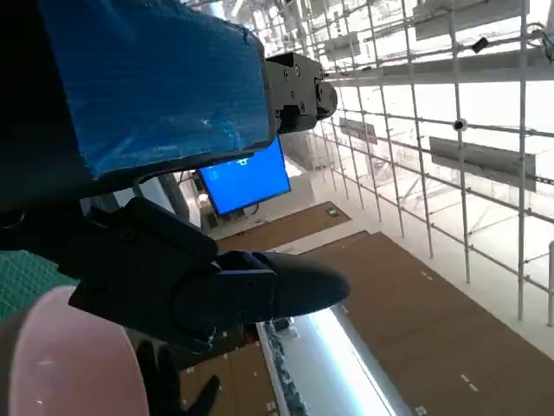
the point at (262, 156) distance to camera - 143 cm
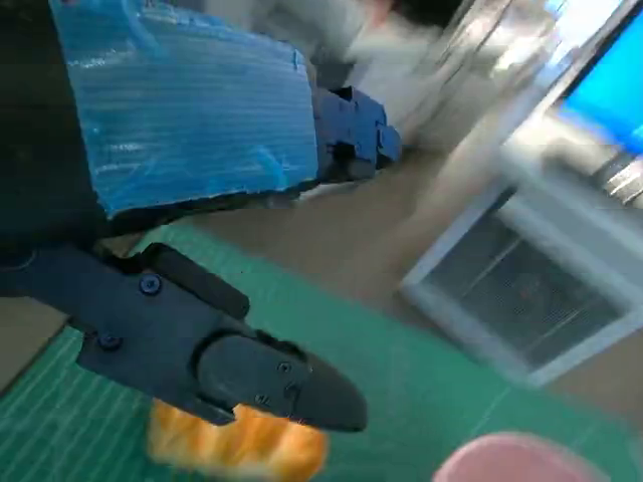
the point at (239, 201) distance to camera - 7 cm
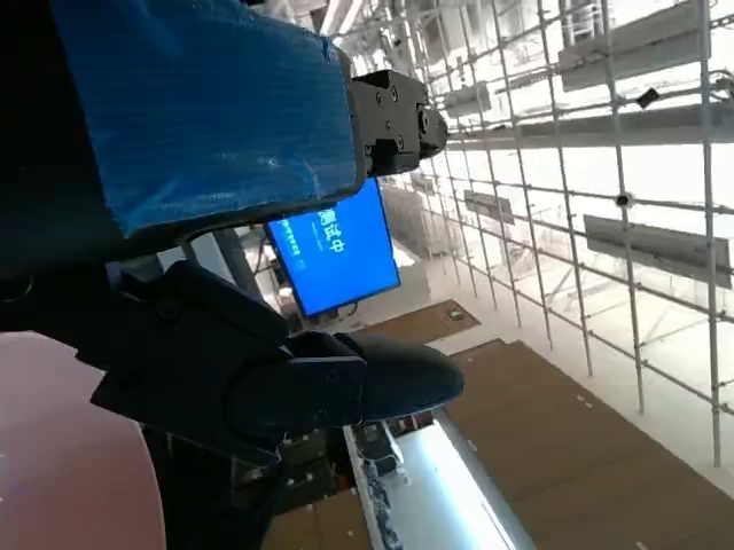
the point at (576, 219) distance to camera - 355 cm
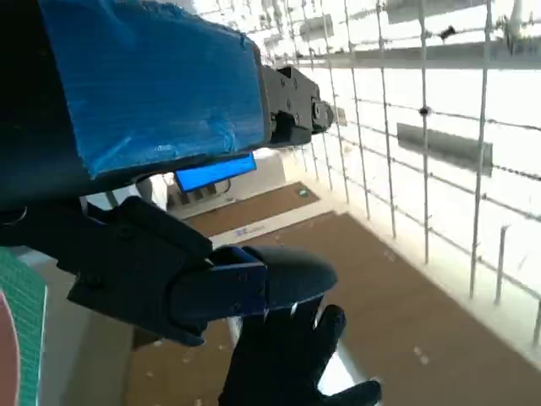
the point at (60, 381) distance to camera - 174 cm
